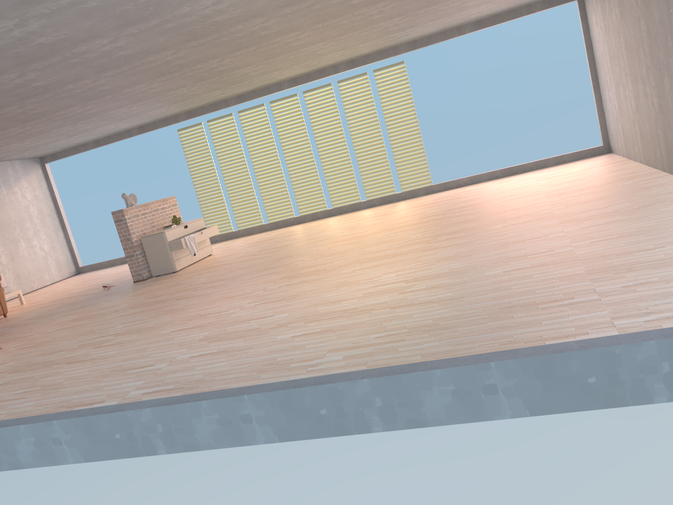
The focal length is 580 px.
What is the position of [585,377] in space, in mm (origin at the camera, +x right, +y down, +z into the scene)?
(906, 452, 2116)

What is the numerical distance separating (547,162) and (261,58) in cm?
477

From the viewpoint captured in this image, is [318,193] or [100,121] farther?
[318,193]

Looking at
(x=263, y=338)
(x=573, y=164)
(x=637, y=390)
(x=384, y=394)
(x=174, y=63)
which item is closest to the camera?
(x=637, y=390)

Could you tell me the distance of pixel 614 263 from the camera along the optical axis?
347 centimetres

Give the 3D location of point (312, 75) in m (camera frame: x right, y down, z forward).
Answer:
(-0.41, -3.02, 9.93)

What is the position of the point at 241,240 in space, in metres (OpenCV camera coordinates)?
(-1.67, -0.20, 10.28)

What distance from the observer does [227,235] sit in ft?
36.2

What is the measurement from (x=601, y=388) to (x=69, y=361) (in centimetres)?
398

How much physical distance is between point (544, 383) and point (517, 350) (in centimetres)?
16

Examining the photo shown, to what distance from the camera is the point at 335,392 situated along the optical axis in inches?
94.4

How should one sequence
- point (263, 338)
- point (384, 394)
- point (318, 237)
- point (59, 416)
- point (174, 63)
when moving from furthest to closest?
point (318, 237) > point (174, 63) > point (263, 338) > point (59, 416) > point (384, 394)

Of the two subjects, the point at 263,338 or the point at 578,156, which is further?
the point at 578,156

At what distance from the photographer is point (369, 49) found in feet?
29.8

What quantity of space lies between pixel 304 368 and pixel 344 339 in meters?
0.39

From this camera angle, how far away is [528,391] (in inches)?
85.9

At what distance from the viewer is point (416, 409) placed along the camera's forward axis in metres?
2.32

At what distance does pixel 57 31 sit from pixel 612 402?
4530 mm

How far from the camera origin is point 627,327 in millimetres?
2532

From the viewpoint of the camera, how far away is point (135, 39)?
522 centimetres

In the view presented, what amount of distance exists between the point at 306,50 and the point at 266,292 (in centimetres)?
405

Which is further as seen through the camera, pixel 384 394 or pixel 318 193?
pixel 318 193

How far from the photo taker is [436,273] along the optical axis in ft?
14.2
